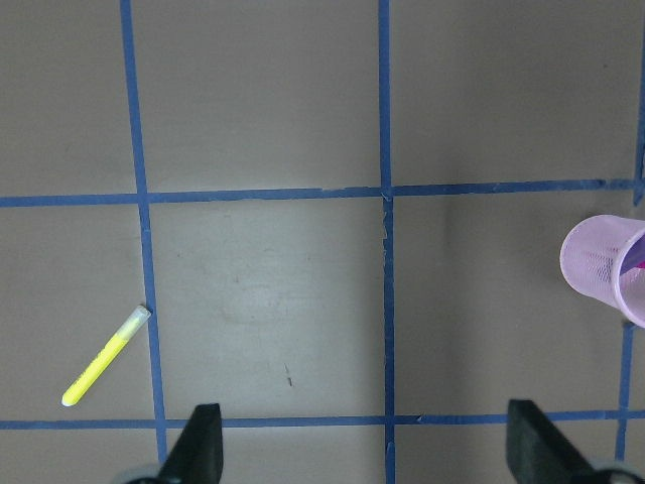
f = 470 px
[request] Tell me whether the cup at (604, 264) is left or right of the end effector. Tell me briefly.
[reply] Right, as far as I can tell.
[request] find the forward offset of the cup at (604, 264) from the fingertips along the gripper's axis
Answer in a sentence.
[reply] I'd say 228 mm.
